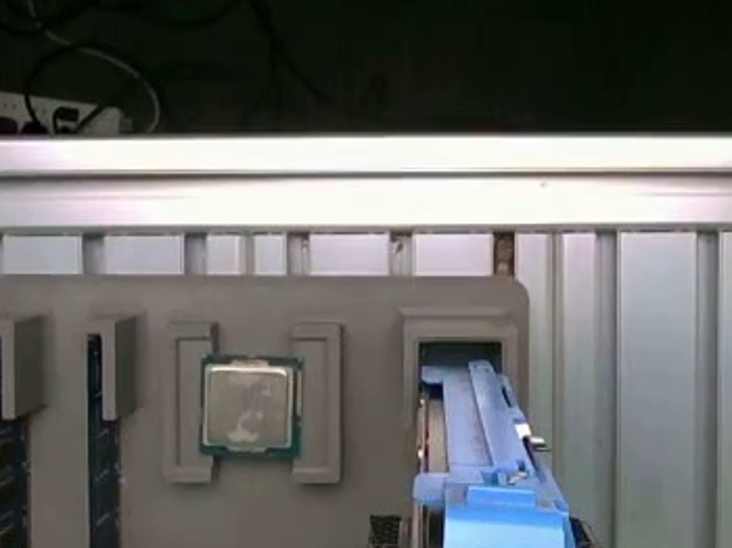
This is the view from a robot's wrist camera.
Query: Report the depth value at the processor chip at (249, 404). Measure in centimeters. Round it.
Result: Approx. 30 centimetres.
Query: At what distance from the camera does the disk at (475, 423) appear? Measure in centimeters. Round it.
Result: Approx. 20 centimetres.
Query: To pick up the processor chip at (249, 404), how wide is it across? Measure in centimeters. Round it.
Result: Approx. 4 centimetres.
